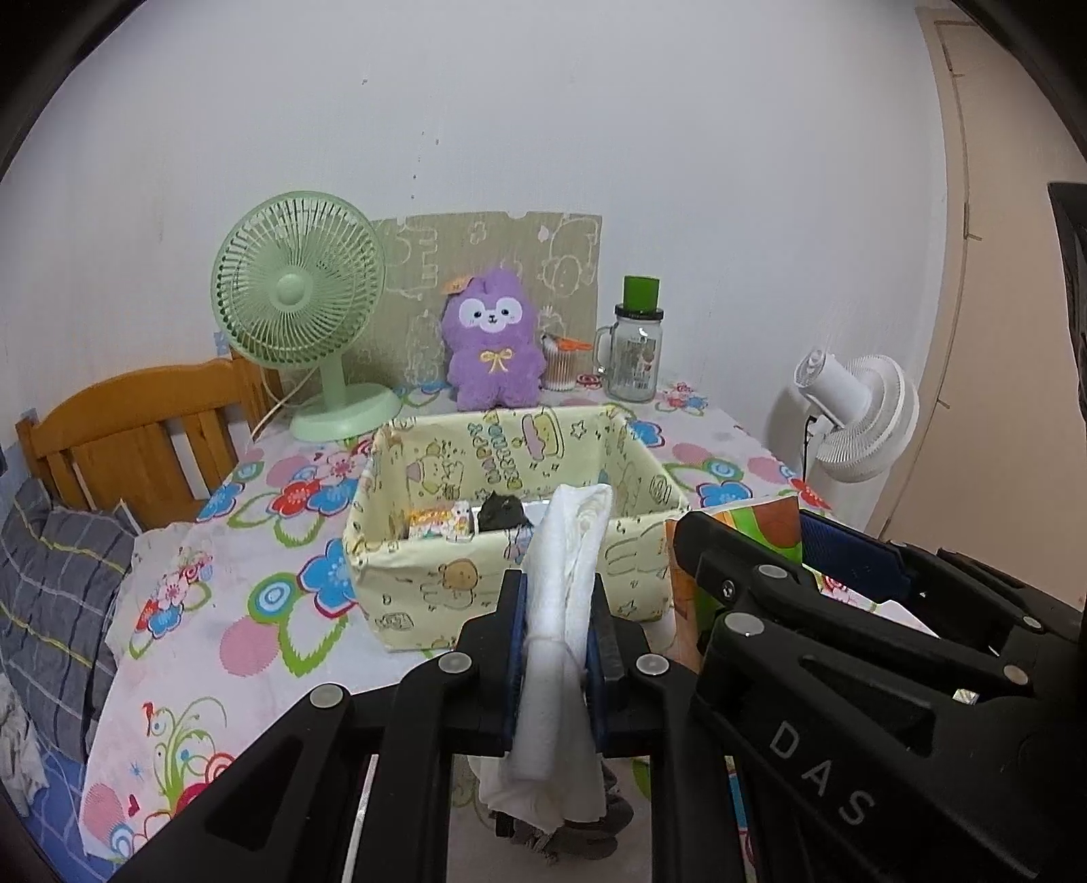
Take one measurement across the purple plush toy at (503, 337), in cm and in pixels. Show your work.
Actual size ≈ 12.8 cm
Opposite edges: (448, 344), (536, 334)
Size in the image = √((536 - 448)² + (344 - 334)²) = 89 px
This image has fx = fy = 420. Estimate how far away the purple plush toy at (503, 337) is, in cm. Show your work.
Distance = focal length · actual size / size in the image = 420 · 12.8 / 89 = 60.4 cm
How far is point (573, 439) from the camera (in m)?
0.353
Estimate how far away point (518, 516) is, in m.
0.321
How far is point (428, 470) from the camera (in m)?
0.341
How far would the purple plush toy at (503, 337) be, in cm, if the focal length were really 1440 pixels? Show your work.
Distance = focal length · actual size / size in the image = 1440 · 12.8 / 89 = 207.1 cm
